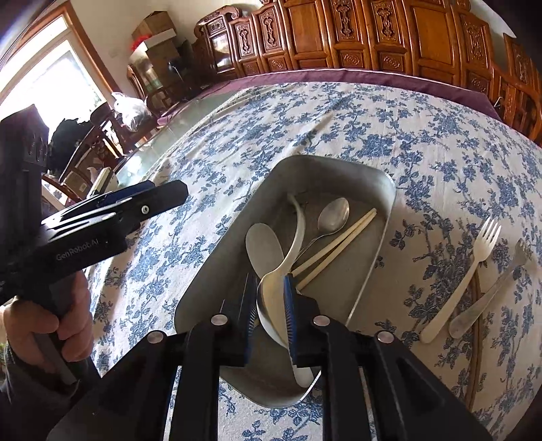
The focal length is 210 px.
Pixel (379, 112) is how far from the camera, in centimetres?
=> 31.0
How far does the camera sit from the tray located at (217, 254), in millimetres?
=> 177
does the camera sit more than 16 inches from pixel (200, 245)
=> No
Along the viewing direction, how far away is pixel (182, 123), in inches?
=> 23.7
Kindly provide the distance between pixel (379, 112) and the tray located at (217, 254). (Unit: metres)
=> 0.375
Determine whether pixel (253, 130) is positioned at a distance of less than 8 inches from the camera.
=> No
